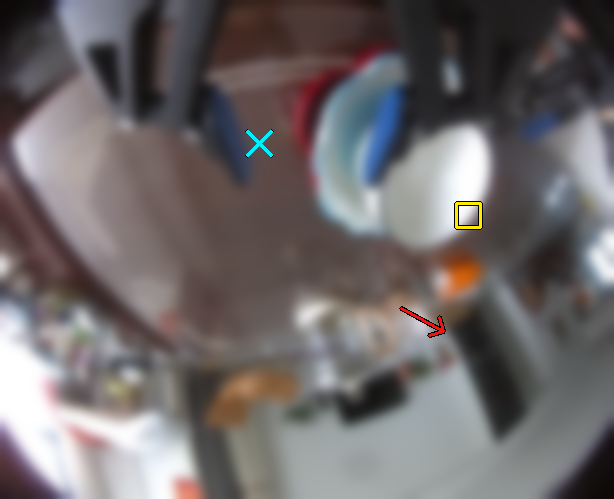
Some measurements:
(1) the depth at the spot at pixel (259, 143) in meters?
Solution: 0.22 m.
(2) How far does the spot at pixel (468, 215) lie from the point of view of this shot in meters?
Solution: 0.18 m.
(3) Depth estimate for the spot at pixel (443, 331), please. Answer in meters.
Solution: 2.77 m.
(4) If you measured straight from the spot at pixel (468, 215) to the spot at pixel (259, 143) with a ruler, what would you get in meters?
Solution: 0.21 m.
